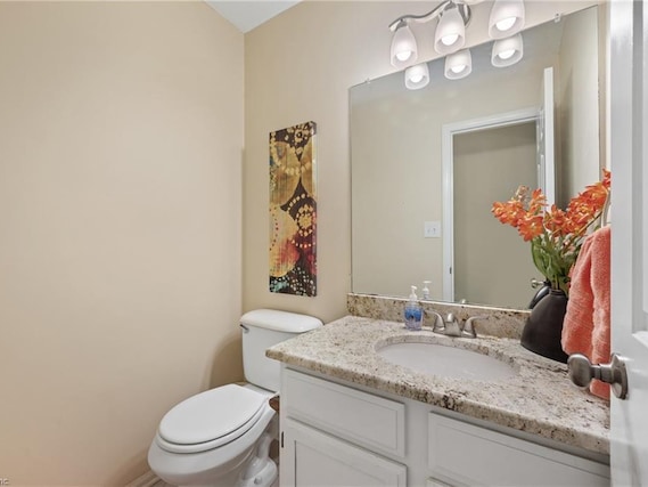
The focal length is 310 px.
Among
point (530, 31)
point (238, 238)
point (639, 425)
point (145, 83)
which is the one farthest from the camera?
point (238, 238)

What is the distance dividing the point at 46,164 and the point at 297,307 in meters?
1.18

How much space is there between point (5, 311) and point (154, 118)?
3.11 ft

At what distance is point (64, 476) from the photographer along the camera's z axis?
1.20m

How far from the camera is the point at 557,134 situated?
101 cm

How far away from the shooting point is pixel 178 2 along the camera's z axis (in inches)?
61.2

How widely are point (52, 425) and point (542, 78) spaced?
215 cm

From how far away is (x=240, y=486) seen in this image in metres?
1.33

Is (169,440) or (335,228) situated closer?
(169,440)

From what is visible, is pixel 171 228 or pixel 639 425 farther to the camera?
pixel 171 228

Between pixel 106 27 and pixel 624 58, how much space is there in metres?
1.73

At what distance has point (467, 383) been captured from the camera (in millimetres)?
721

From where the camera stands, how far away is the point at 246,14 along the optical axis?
5.72 ft

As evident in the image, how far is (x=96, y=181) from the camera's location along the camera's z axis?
128 centimetres

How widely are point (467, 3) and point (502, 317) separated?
3.82 ft

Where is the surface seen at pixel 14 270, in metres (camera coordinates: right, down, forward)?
(-1.06, 0.09, 1.09)

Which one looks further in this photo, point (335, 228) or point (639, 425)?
point (335, 228)

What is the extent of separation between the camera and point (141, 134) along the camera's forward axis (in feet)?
4.66

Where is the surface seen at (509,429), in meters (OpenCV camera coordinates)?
(0.39, 0.39, 0.63)

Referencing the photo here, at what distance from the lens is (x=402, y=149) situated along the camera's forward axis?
1.34 m

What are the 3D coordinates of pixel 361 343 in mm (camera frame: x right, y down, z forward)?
(125, 329, 1010)

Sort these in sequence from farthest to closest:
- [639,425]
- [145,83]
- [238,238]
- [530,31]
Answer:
1. [238,238]
2. [145,83]
3. [530,31]
4. [639,425]

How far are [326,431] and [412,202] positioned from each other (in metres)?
0.91
